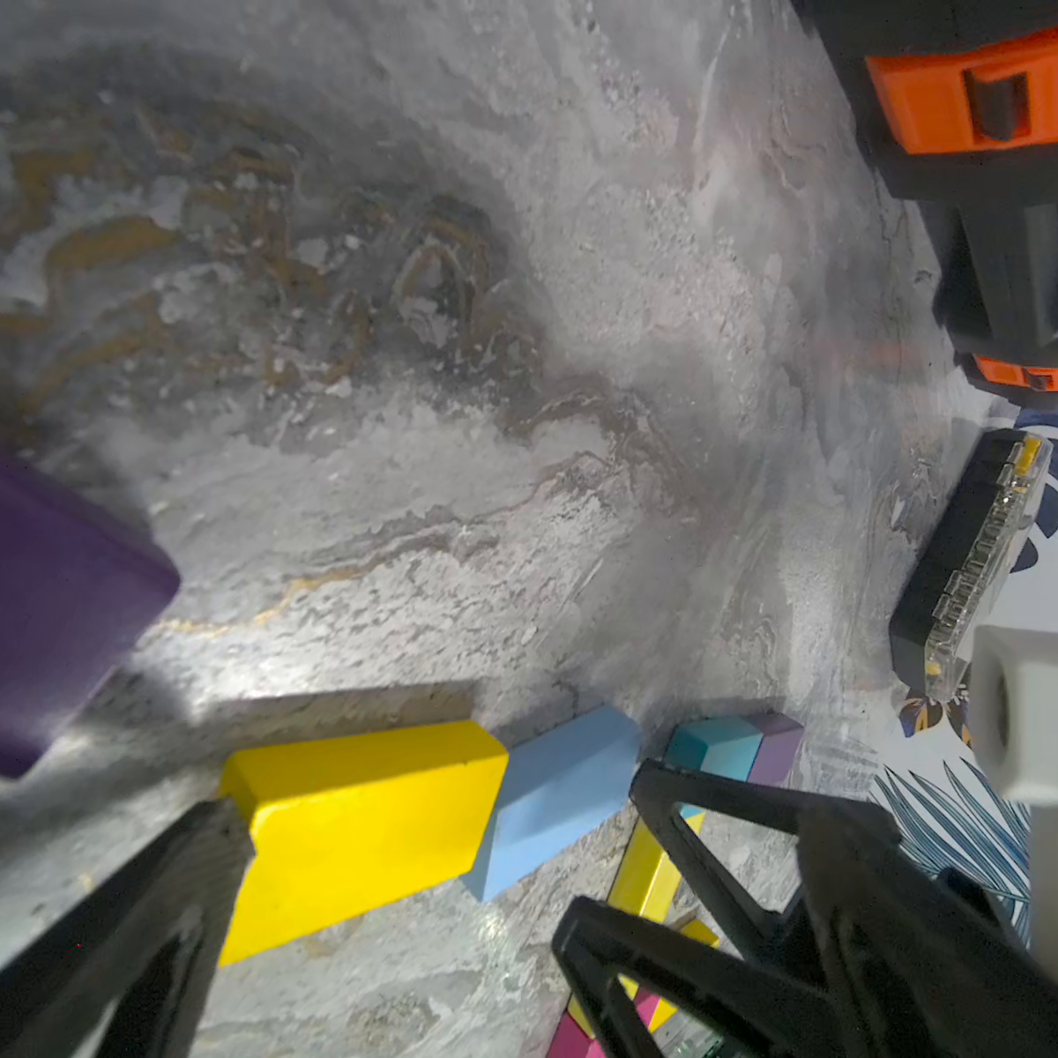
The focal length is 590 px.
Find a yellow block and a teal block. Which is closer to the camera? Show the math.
Yellow block: at (365, 809), depth ~ 11.5 cm
Teal block: at (718, 743), depth ~ 23.3 cm
Comparison: 11.5 < 23.3
Closer: yellow block
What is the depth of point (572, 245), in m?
0.127
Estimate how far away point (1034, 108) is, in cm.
14.6
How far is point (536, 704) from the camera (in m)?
0.166
